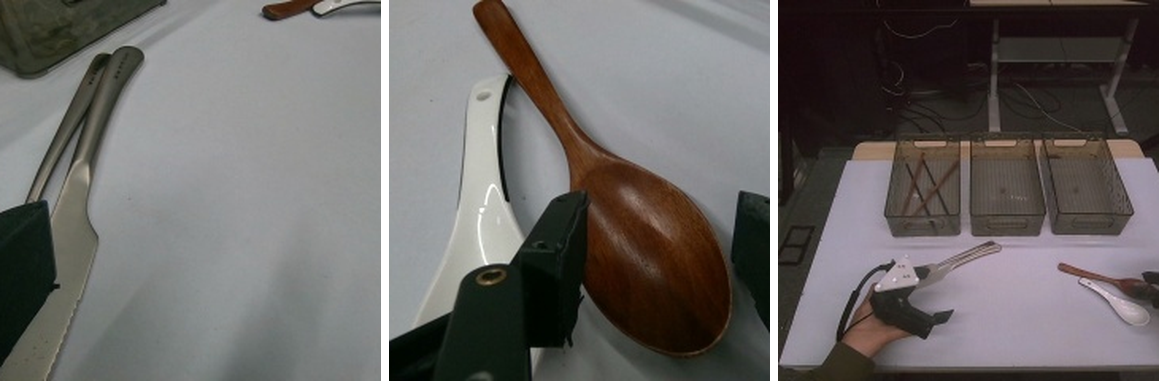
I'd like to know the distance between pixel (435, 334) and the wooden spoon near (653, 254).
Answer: 50 mm
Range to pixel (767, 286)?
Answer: 72 mm
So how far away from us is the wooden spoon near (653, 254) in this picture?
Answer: 86 mm
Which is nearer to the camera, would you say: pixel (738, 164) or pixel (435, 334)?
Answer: pixel (435, 334)
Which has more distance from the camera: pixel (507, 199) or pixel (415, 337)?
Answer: pixel (507, 199)
